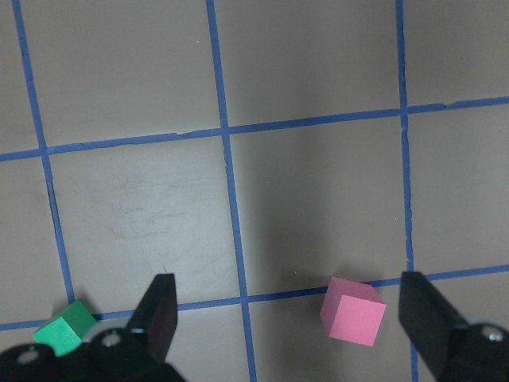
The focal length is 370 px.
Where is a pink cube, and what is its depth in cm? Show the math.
Location: (352, 310)
Opposite edges: (323, 304), (381, 319)
Apparent size = sqrt((381 - 323)^2 + (319 - 304)^2) = 60 px
Physical size ≈ 8.0 cm
Distance from the camera = focal length * physical size / apparent size = 370 * 8.0 / 60 = 49.3 cm
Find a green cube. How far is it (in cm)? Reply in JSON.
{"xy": [62, 332], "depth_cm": 47.3}
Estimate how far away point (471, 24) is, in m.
0.48
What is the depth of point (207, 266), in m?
0.52
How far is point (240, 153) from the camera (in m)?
0.50
